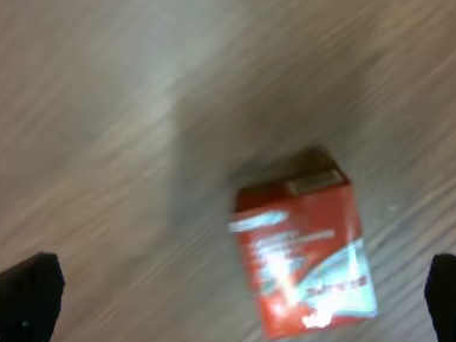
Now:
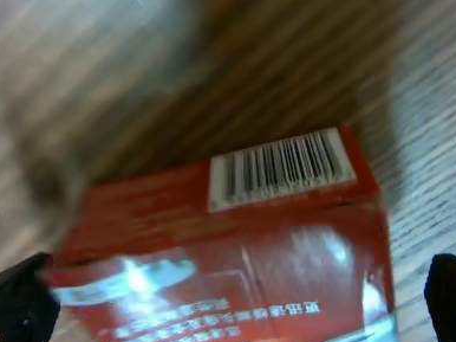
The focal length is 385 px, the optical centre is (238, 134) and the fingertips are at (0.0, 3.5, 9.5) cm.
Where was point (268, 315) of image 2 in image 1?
[315, 237]
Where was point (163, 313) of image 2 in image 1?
[274, 236]
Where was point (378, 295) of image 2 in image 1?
[354, 227]
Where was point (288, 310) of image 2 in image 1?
[322, 235]
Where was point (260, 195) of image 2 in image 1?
[308, 188]
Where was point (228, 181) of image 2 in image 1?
[294, 186]
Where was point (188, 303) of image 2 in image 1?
[284, 231]
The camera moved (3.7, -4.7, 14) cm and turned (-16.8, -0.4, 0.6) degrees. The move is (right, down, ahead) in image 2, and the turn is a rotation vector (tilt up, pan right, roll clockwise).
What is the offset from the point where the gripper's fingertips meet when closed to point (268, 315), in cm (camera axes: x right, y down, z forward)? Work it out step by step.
Match in image 1: (315, 237)
Lens distortion: small
Without the rotation = (315, 237) rotated by (16.8, 0.4, -0.6) degrees = (316, 121)
Parallax in y = 121 - 315 = -194 px
Pixels from centre = 121 - 134 = -13 px
Depth = (focal length · move down - pixels from centre · move ahead) / parallax = (385 · (-4.7) - (-13) · 14) / (-194) = (-1809.5 - (-182)) / (-194) = -1627.5 / (-194) = 8.4 cm
Right of the camera = (x - centre x) · depth / focal length = (268 - 238) · 8.4 / 385 = 0.7 cm
Down from the camera = (y - centre y) · depth / focal length = (315 - 134) · 8.4 / 385 = 3.9 cm
Offset = (right, down, depth) - fingertips = (0.7, 3.9, 8.4) - (0.0, 3.5, 9.5) = (0.7, 0.4, -1.1) cm
Between the fingers? yes
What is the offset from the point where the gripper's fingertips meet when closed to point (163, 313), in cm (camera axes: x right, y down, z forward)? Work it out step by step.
Match in image 1: (274, 236)
Lens distortion: small
Without the rotation = (274, 236) rotated by (16.8, 0.4, -0.6) degrees = (276, 120)
Parallax in y = 120 - 313 = -193 px
Pixels from centre = 120 - 134 = -14 px
Depth = (focal length · move down - pixels from centre · move ahead) / parallax = (385 · (-4.7) - (-14) · 14) / (-193) = (-1809.5 - (-196)) / (-193) = -1613.5 / (-193) = 8.4 cm
Right of the camera = (x - centre x) · depth / focal length = (163 - 238) · 8.4 / 385 = -1.6 cm
Down from the camera = (y - centre y) · depth / focal length = (313 - 134) · 8.4 / 385 = 3.9 cm
Offset = (right, down, depth) - fingertips = (-1.6, 3.9, 8.4) - (0.0, 3.5, 9.5) = (-1.6, 0.4, -1.1) cm
Between the fingers? yes
